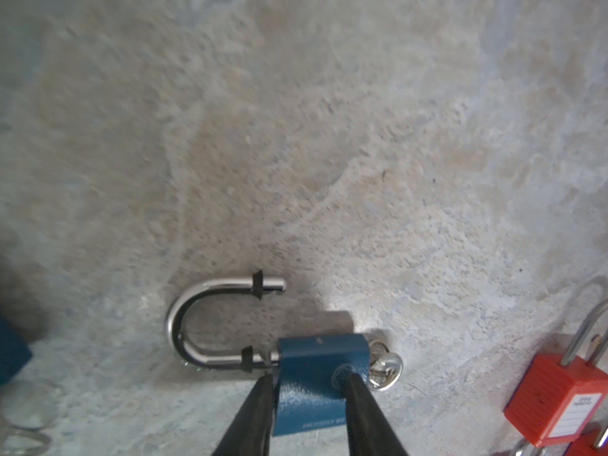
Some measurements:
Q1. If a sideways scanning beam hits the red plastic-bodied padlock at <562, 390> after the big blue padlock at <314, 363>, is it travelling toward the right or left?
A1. right

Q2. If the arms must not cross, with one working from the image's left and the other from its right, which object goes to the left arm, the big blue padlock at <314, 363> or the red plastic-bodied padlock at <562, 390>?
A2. the big blue padlock

